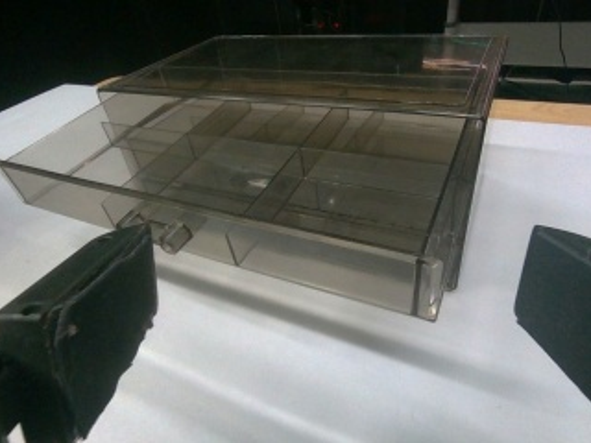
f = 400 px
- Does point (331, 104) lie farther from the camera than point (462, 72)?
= Nope
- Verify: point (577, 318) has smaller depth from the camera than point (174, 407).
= Yep
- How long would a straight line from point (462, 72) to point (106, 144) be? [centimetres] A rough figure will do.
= 24
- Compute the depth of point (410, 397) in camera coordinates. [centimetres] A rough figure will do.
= 18
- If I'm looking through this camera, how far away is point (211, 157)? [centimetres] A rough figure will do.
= 25
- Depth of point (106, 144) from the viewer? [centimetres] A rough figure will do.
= 26
